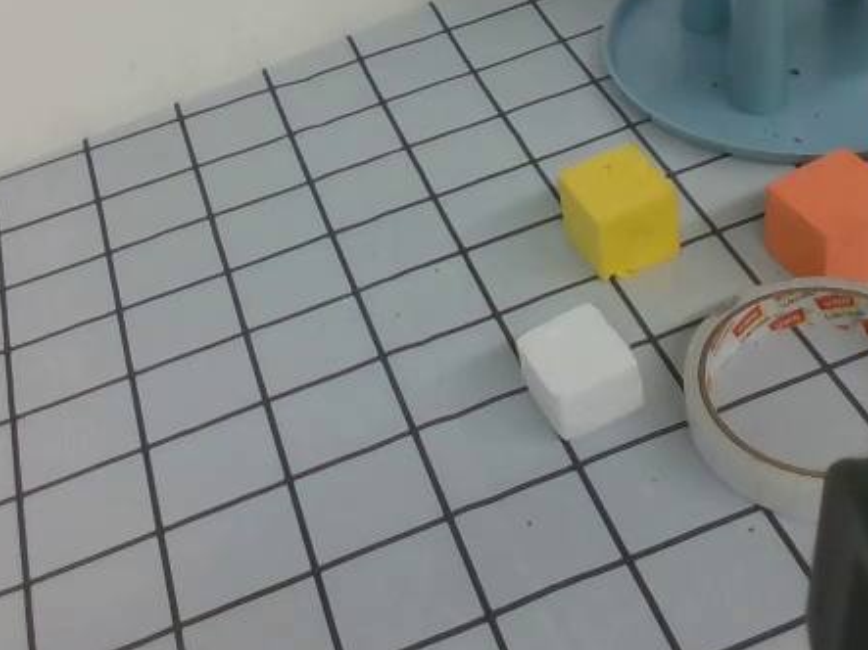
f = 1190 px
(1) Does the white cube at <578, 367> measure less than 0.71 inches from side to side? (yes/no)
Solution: No.
